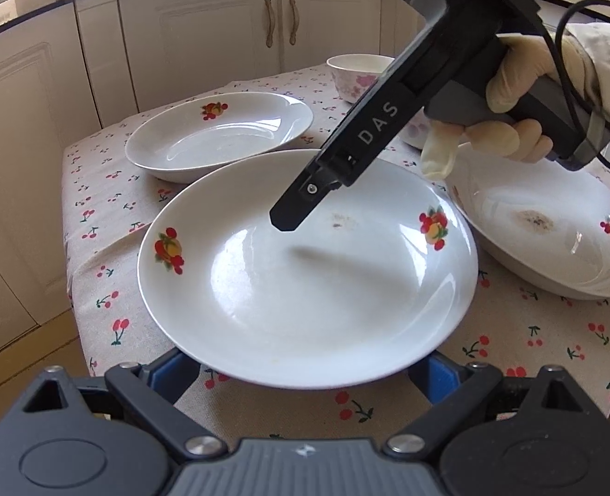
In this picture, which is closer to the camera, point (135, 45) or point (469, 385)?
point (469, 385)

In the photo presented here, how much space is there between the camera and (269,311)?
0.563ft

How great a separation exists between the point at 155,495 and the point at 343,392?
0.116 m

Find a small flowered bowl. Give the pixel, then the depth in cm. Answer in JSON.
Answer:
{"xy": [359, 76], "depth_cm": 36.4}

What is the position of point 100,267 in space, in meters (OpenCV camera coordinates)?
(-0.146, 0.012, 0.215)

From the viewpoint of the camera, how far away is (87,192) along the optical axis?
294mm

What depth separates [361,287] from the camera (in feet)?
0.586

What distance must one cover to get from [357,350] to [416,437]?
0.091 metres

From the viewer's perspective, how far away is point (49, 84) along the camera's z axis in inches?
18.83

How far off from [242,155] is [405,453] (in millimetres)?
300

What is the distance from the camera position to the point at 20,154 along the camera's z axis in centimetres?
50.3

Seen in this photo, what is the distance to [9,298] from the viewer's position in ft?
2.004

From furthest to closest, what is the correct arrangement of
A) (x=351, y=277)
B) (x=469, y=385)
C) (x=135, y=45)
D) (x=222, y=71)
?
(x=222, y=71) > (x=135, y=45) > (x=351, y=277) > (x=469, y=385)

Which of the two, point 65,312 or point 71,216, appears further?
point 65,312

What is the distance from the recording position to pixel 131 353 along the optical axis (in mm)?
163

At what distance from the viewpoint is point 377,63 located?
0.433m

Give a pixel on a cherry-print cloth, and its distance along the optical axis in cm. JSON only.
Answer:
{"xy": [91, 210], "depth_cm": 27.1}

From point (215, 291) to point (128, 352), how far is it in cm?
6.0

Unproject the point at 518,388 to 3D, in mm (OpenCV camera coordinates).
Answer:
(62, 40, 79)
